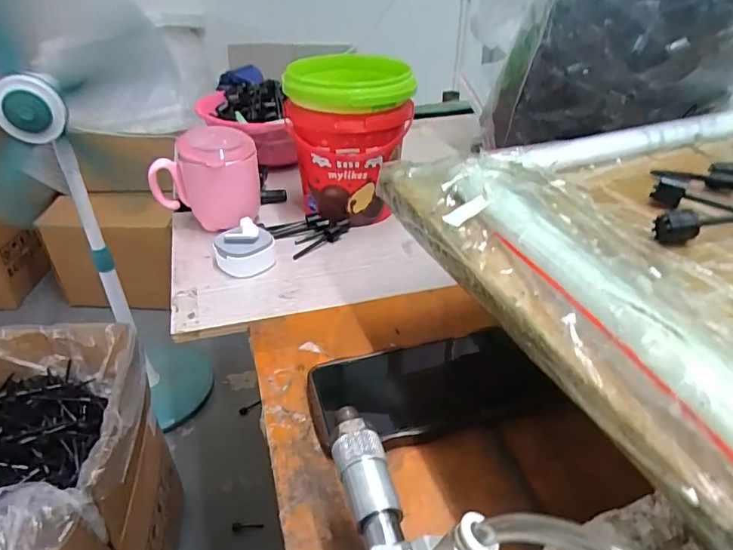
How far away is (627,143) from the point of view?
0.35 metres

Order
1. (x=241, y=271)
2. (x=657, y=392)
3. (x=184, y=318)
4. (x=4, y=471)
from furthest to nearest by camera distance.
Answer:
(x=4, y=471) > (x=241, y=271) > (x=184, y=318) > (x=657, y=392)

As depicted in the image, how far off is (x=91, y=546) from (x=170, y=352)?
754 millimetres

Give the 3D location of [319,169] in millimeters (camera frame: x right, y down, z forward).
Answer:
(-50, -112, 537)

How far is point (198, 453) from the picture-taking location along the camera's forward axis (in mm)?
1217

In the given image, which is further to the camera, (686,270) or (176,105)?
(176,105)

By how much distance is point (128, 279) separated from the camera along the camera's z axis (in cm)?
161.5

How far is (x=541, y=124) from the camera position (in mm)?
424

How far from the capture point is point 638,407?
166mm

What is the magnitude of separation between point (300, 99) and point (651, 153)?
312 mm

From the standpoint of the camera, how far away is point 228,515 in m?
1.02

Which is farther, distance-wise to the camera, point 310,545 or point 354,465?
point 310,545

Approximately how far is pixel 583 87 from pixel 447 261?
0.22 metres

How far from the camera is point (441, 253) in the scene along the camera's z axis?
0.930 ft

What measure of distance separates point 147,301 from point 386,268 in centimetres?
137.8

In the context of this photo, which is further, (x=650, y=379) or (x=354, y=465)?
(x=354, y=465)

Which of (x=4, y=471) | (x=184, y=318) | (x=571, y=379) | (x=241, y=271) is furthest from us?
(x=4, y=471)

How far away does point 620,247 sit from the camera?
0.25 metres

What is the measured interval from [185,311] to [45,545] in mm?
337

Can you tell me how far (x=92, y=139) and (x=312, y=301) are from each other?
3.218 ft

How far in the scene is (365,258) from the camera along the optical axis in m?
0.51

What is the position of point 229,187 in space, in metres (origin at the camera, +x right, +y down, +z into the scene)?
(-0.145, -0.092, 0.530)

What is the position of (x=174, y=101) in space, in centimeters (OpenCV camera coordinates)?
(-55.4, -50.0, 146.1)
